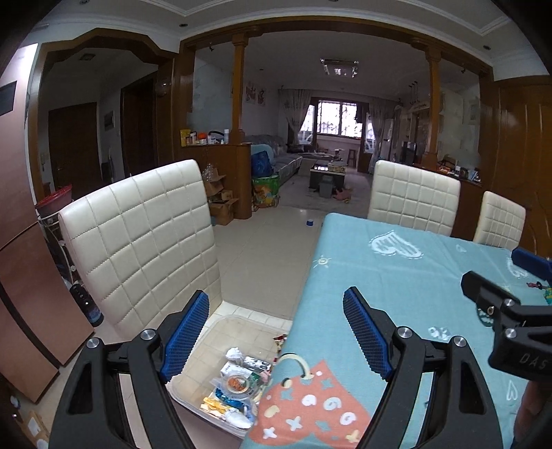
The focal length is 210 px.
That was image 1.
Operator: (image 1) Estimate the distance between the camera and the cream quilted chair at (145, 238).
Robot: Maybe 0.40 meters.
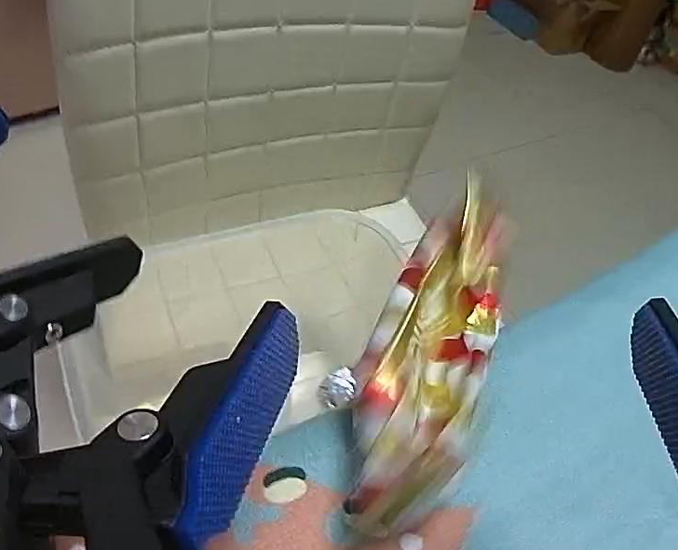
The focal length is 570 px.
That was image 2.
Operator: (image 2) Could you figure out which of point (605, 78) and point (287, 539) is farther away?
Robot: Point (605, 78) lies farther out.
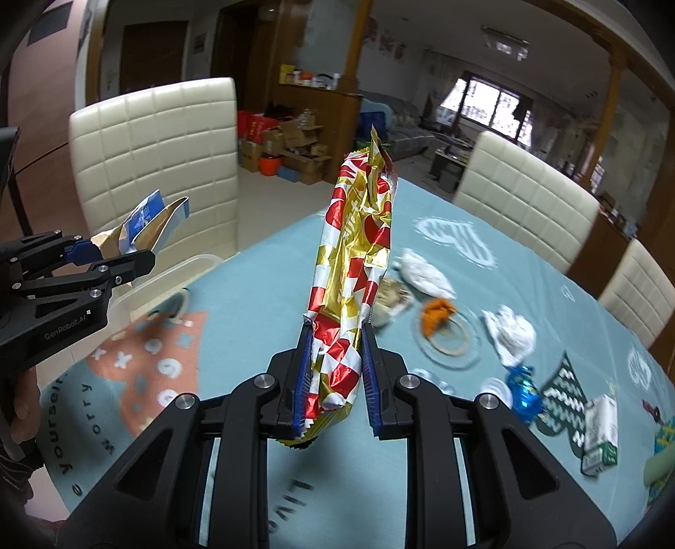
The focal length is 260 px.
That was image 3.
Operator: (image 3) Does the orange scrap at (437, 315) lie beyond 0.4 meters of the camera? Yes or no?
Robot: no
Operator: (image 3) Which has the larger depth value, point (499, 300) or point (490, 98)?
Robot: Point (490, 98) is further away.
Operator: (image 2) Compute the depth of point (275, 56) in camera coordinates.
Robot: The depth is 0.47 meters.
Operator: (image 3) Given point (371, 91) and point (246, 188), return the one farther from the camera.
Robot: Point (371, 91) is more distant.
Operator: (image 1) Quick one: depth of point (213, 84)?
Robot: I'd say 2.31 meters.
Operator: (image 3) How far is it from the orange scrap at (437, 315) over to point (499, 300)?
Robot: They're about 0.15 meters apart.
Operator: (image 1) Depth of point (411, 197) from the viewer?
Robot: Roughly 0.69 meters.
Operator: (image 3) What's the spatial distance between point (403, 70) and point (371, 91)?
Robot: Looks like 1.13 meters.
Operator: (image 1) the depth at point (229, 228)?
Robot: It's about 2.25 meters away.
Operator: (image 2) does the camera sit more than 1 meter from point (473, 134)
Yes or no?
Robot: yes
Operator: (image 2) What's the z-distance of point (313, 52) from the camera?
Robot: It's about 0.48 meters away.
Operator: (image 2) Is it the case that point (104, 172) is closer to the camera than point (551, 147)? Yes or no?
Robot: yes
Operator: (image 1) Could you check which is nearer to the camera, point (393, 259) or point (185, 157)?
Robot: Should be point (393, 259).
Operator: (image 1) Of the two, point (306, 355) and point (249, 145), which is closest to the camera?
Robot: Point (306, 355) is nearer.
